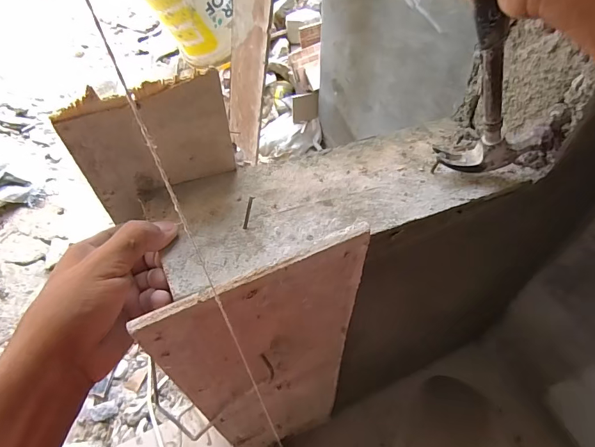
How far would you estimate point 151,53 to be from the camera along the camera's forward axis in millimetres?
1634

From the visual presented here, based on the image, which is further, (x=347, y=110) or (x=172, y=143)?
(x=347, y=110)

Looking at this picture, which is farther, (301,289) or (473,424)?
(473,424)

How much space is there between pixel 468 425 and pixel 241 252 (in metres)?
0.410

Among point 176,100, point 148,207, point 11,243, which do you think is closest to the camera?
point 176,100

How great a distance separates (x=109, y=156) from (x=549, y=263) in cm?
62.8

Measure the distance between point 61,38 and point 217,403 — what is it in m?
2.233

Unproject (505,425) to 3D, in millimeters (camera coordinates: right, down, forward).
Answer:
(411, 399, 780)

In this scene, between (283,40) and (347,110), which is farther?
(283,40)

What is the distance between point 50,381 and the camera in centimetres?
22.4

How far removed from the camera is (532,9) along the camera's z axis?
213mm

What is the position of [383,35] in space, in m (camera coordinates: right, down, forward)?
(0.170, -0.372, 0.782)

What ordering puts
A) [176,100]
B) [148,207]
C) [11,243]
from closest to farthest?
1. [176,100]
2. [148,207]
3. [11,243]

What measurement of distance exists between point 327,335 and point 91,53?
196.0cm

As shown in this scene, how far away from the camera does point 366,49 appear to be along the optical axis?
0.870m

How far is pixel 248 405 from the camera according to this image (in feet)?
1.508

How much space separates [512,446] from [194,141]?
82.9 cm

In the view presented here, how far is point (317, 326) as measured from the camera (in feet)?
1.209

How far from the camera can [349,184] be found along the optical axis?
0.351m

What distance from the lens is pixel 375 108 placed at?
2.990 ft

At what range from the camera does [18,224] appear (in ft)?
3.514

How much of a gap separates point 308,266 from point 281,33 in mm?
1256

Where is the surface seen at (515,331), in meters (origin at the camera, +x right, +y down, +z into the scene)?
(0.420, 0.208, 0.763)
